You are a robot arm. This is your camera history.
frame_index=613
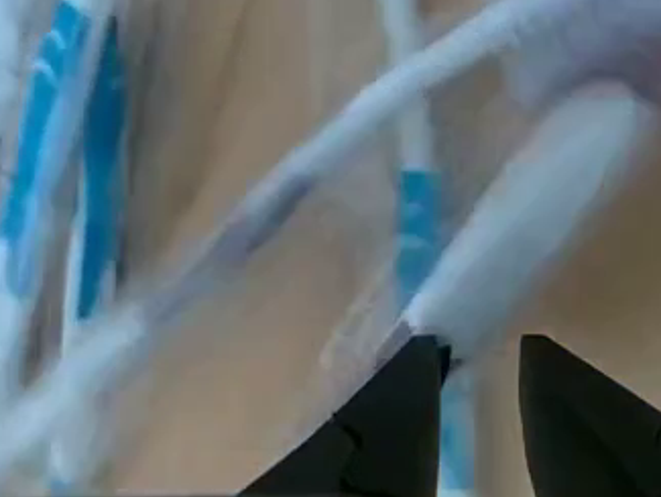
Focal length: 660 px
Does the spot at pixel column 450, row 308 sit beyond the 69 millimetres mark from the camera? yes
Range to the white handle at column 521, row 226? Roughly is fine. about 109 millimetres
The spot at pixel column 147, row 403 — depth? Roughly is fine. about 158 millimetres
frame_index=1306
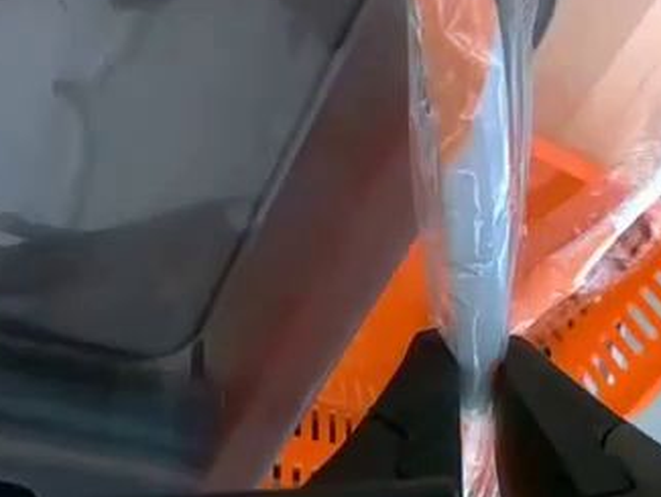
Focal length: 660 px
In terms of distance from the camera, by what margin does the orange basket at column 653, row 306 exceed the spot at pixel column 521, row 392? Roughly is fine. about 113 millimetres
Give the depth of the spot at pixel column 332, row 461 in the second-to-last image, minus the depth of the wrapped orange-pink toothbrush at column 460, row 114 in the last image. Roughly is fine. -21 millimetres
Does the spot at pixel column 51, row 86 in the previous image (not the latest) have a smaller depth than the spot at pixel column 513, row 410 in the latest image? no
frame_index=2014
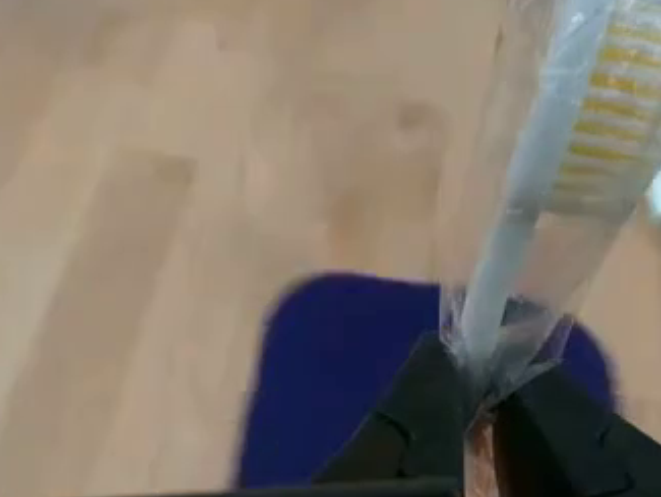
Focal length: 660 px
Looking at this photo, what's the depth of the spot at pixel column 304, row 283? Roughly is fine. about 358 millimetres
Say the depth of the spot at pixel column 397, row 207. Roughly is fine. about 386 millimetres
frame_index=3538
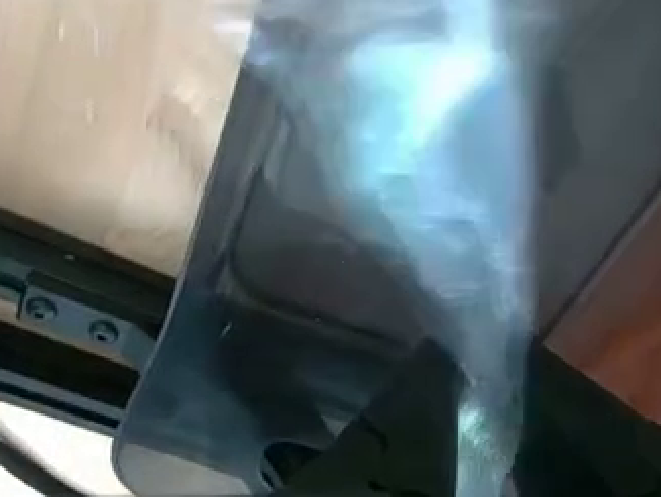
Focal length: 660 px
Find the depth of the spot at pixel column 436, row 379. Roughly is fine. about 86 millimetres
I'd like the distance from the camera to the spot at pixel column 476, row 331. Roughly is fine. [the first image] about 117 millimetres
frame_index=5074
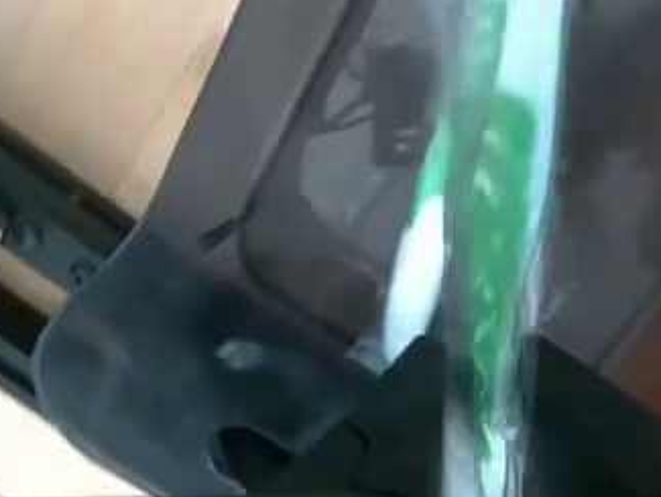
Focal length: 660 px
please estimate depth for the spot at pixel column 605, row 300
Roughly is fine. about 180 millimetres
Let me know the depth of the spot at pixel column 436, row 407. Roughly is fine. about 78 millimetres
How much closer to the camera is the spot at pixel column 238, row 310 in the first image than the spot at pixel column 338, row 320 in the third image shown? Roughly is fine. 209 millimetres
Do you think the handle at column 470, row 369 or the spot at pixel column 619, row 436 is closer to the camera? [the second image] the spot at pixel column 619, row 436
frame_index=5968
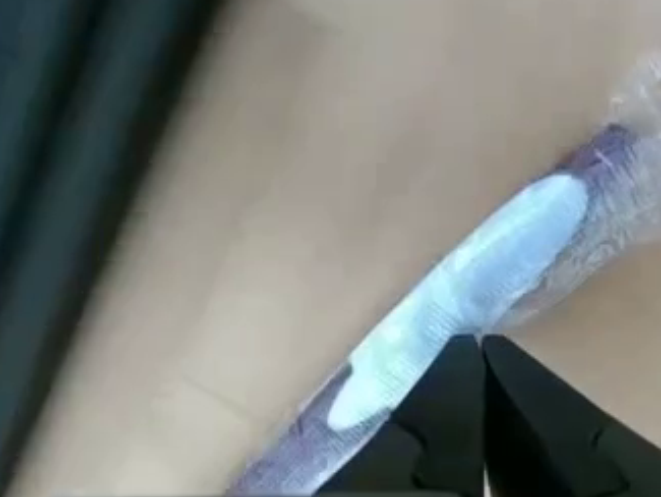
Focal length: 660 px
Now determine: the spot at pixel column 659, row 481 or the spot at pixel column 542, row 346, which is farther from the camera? the spot at pixel column 542, row 346
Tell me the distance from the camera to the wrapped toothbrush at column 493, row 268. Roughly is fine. about 110 millimetres
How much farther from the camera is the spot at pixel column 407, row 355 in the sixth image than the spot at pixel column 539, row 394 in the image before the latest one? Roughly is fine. 37 millimetres
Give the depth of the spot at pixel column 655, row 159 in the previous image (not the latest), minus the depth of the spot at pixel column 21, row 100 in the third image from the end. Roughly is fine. -31 millimetres
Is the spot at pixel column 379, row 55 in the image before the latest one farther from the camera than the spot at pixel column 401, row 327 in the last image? yes
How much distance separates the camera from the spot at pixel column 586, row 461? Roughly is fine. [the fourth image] about 64 millimetres
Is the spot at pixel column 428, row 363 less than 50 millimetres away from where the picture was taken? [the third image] no
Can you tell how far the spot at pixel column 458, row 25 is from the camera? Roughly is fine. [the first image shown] about 104 millimetres
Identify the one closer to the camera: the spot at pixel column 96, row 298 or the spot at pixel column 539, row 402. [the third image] the spot at pixel column 539, row 402
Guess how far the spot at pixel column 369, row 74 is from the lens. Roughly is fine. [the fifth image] about 174 millimetres
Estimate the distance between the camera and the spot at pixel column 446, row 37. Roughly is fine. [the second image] about 85 millimetres
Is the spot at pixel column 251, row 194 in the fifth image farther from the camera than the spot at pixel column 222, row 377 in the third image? no
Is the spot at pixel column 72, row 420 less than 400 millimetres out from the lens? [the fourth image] yes
